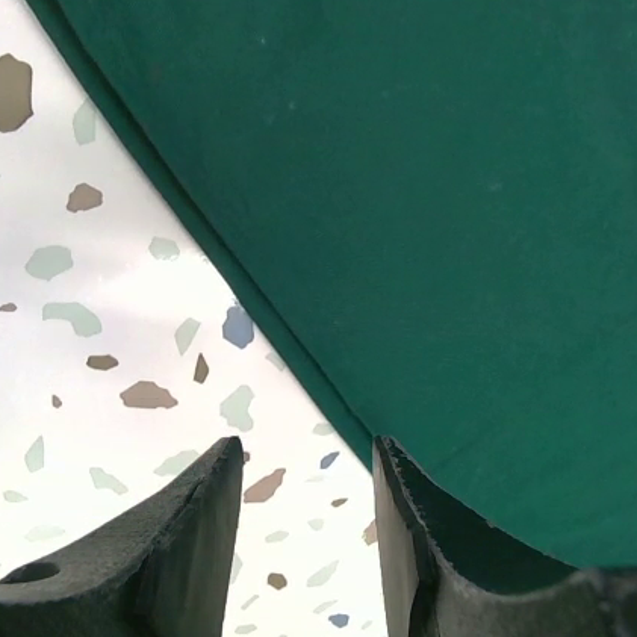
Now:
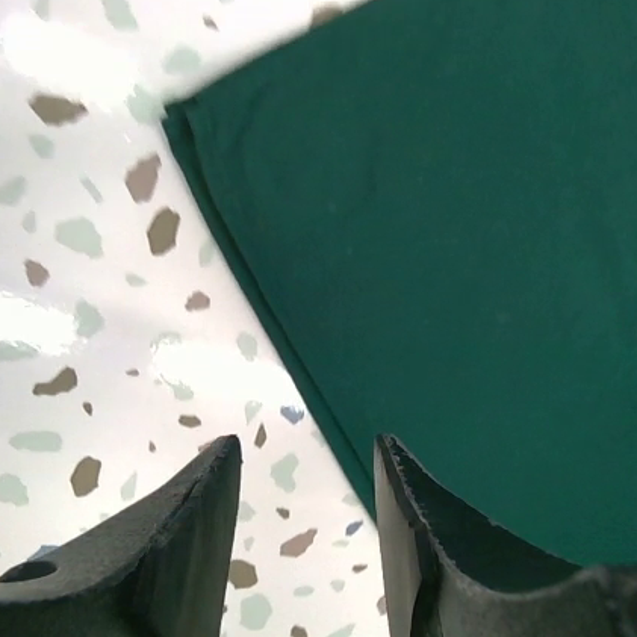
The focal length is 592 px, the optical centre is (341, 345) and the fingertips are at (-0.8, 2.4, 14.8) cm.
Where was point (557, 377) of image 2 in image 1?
[560, 253]
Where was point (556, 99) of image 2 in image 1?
out of view
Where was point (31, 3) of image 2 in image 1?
out of view
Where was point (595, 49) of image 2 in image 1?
out of view
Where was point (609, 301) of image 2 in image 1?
[622, 153]
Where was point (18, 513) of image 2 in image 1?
out of view
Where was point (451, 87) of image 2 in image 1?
out of view
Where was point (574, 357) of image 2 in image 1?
[579, 227]
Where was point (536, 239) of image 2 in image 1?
[537, 76]
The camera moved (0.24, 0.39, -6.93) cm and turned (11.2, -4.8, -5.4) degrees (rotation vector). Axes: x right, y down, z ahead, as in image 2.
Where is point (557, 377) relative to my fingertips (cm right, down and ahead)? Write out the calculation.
In image 1: (560, 253)
Lens distortion: small
With the camera's turn undone = (560, 253) rotated by (-11.2, 4.8, 5.4) degrees = (619, 392)
Disparity in x = 619 − 557 = 62 px
Pixels from centre = 619 − 341 = 278 px
Depth = (focal length × move right − pixels from centre × move ahead) / disparity = (592 × 0.24 − 278 × (-6.93)) / 62 = (142.08 − (-1926.54)) / 62 = 2068.62 / 62 = 33.4 cm
Right of the camera = (x − centre x) × depth / focal length = (557 − 341) × 33.4 / 592 = 12.2 cm
Down from the camera = (y − centre y) × depth / focal length = (377 − 345) × 33.4 / 592 = 1.8 cm
From the fingertips = (right, down, depth) − fingertips = (12.2, 1.8, 33.4) − (-0.8, 2.4, 14.8) = (13.0, -0.6, 18.6) cm
Would the fingertips close on that exact spot? no
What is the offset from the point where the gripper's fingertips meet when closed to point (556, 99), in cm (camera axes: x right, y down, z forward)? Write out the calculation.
In image 1: out of view, so can't triangulate
Estimated depth ≈ 28.9 cm
Right of the camera ≈ 10.6 cm
Down from the camera ≈ -12.2 cm
From the fingertips = (right, down, depth) − fingertips = (10.6, -12.2, 28.9) − (-0.8, 2.4, 14.8) = (11.4, -14.6, 14.1) cm
Would the fingertips close on that exact spot? no
